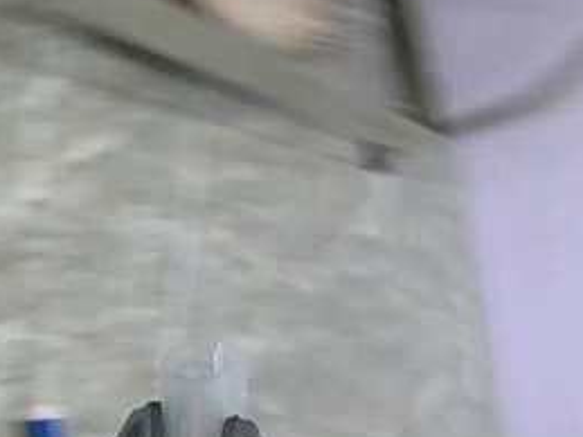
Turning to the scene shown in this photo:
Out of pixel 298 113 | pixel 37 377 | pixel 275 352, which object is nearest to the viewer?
pixel 37 377

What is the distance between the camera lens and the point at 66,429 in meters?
0.373

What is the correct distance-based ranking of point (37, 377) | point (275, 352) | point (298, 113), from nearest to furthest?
point (37, 377) → point (275, 352) → point (298, 113)

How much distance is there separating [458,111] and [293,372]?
1.434ft

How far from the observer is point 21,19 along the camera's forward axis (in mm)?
412

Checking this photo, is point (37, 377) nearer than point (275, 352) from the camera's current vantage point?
Yes

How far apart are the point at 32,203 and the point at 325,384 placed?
0.813ft

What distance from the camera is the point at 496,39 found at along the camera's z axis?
0.875 meters

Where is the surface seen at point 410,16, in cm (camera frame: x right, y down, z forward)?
(8.5, -14.4, 66.7)

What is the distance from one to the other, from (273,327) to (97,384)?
15.3 cm

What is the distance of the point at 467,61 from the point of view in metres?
0.889

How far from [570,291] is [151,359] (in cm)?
50.9

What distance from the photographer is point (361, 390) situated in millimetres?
600

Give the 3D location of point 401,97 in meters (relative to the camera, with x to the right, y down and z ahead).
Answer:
(0.079, -0.085, 0.659)

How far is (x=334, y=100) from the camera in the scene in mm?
542

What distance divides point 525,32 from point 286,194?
39.4cm

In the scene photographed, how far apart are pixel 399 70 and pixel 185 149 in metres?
0.226

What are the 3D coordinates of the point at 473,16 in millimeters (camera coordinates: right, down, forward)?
(174, -191, 889)

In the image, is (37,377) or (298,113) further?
(298,113)

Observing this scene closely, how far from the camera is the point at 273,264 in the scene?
0.543 m

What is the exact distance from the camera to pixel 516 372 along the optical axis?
0.843m

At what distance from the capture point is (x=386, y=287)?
2.186 feet

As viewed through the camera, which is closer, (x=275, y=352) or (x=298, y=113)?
(x=275, y=352)
